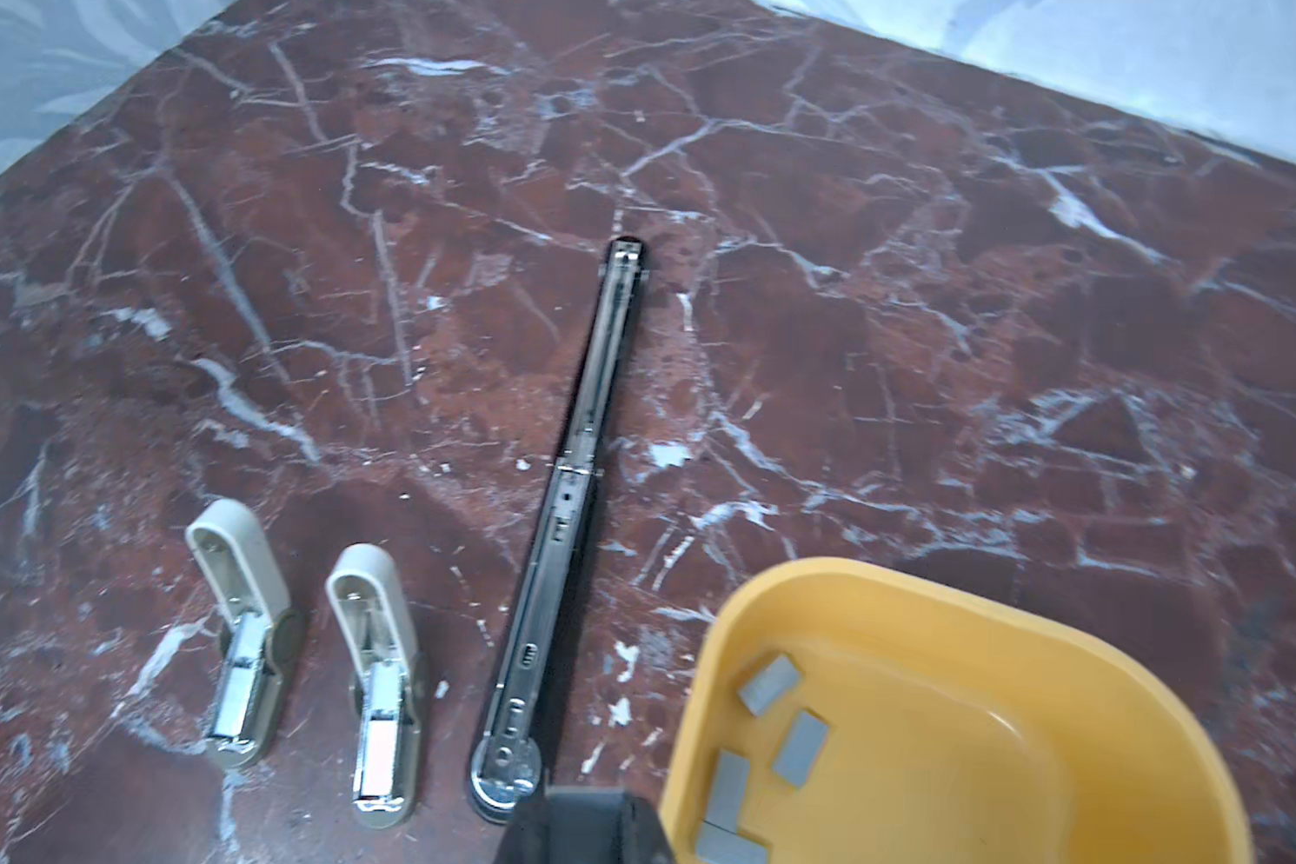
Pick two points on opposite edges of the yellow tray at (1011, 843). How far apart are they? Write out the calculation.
Actual span: about 17.2 cm
Edge pixels: (667, 781), (1232, 781)
Span in pixels = 1232 - 667 = 565 px
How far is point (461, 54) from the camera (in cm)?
46.8
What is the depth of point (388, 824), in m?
0.24
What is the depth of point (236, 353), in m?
0.36
